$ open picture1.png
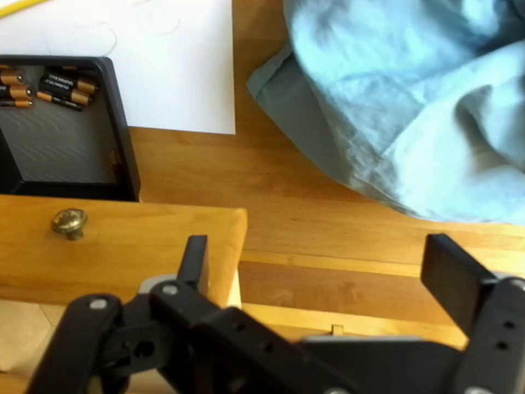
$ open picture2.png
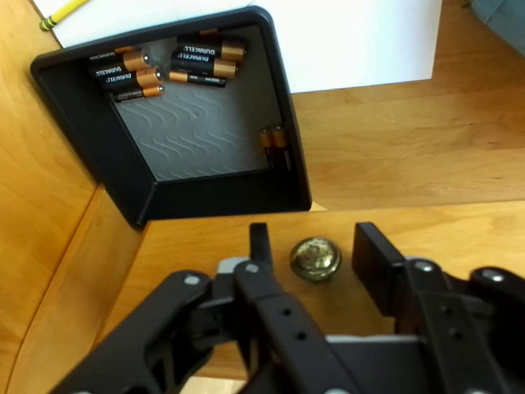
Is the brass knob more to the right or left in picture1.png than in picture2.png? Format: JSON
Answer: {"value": "left"}
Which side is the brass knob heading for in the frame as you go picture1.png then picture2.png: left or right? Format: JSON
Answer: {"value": "right"}
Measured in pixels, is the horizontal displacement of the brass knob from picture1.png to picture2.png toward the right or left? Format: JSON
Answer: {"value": "right"}
